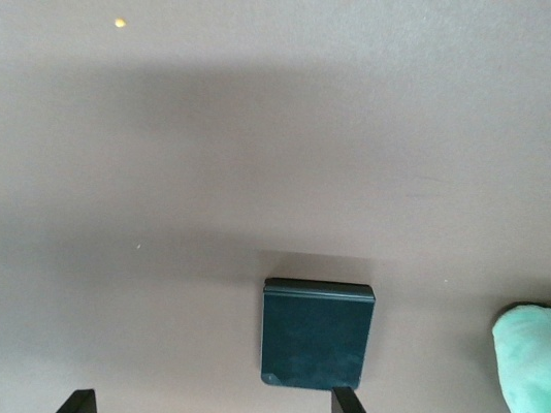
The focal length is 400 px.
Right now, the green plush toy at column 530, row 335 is seven inches from the gripper tips.
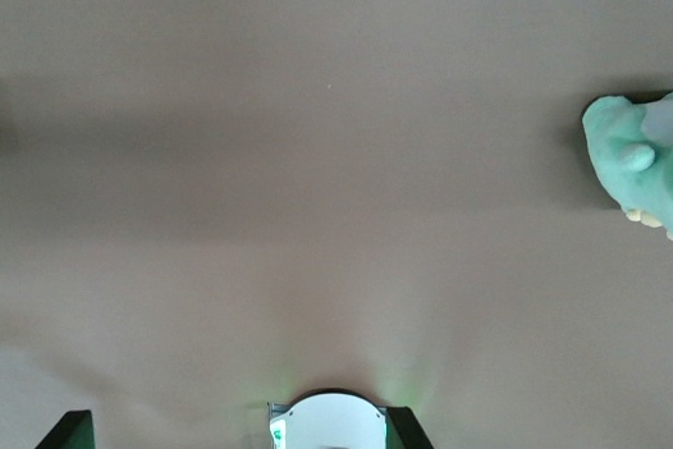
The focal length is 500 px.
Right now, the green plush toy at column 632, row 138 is sixteen inches from the gripper tips.
